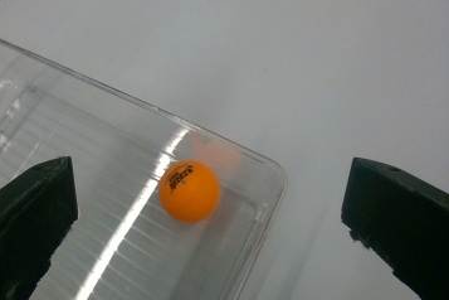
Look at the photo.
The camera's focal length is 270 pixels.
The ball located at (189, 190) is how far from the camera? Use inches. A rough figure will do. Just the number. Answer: 6
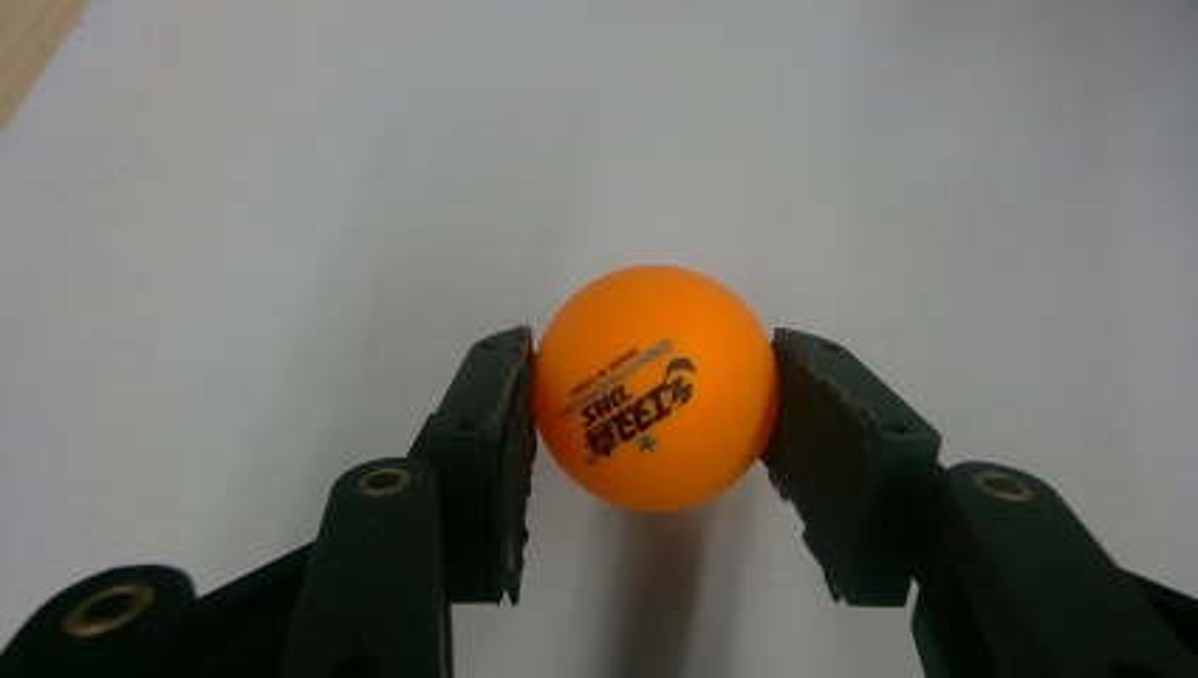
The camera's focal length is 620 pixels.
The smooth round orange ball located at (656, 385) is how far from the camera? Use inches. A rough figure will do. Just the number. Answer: 3
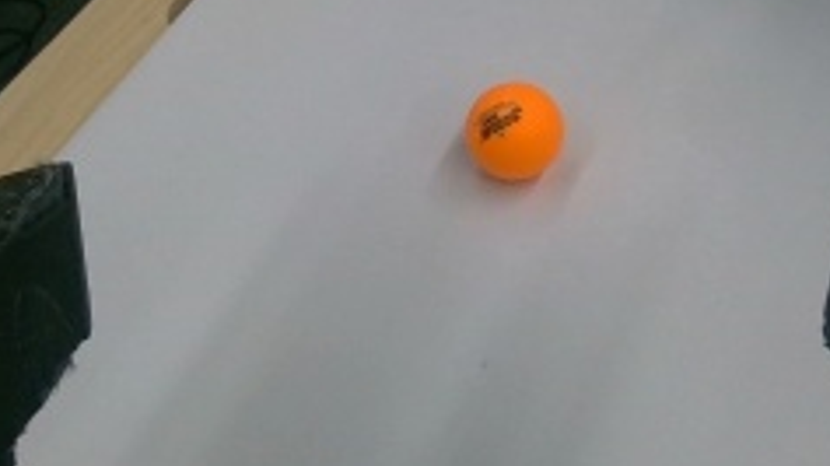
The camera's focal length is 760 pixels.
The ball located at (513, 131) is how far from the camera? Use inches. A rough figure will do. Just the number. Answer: 12
